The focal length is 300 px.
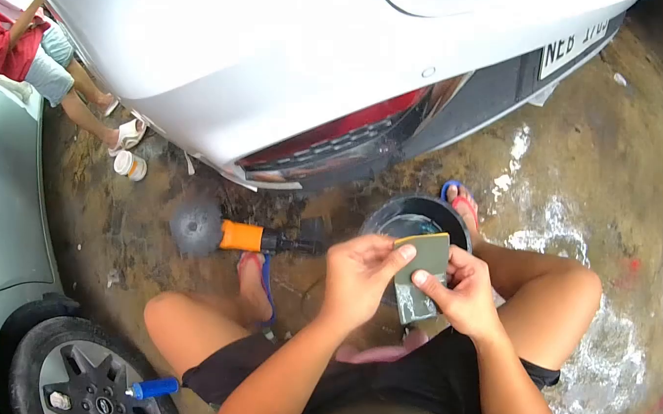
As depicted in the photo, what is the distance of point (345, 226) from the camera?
92.0cm

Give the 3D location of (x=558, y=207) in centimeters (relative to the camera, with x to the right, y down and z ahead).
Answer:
(73.9, -1.4, 78.9)

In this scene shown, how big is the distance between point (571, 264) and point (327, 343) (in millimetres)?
434

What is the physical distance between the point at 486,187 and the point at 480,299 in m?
0.645

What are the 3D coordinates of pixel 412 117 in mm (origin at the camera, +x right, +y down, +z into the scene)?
(117, -135, 424)

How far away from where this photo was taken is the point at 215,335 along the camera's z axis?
43.7 cm

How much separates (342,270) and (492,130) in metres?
0.831

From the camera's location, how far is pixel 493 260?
621 mm

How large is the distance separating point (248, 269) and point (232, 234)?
113mm

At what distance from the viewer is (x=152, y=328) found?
0.414m

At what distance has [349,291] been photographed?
334 millimetres

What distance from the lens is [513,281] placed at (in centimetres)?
52.0

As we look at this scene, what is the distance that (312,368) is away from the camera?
33.3 cm

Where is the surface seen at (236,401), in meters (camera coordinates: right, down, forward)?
(-0.126, 0.239, 0.309)

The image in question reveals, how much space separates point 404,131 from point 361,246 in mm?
204

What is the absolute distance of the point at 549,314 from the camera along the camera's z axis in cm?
35.0

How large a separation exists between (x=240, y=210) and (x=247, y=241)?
0.181 metres

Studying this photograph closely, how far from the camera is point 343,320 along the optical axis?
332mm
